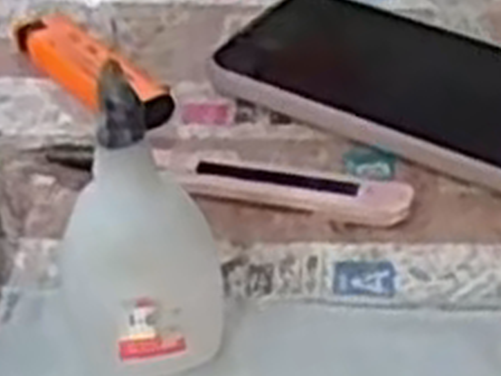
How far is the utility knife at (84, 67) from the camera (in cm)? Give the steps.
Edges: (22, 21), (164, 126)
Real span parallel to the image plane ≈ 6.8 cm
Apparent span = √((164 − 22)² + (126 − 21)²) = 177 px
Focal length ≈ 1310 px
Depth = focal length × real span / apparent span = 1310 × 6.8 / 177 = 50.3 cm
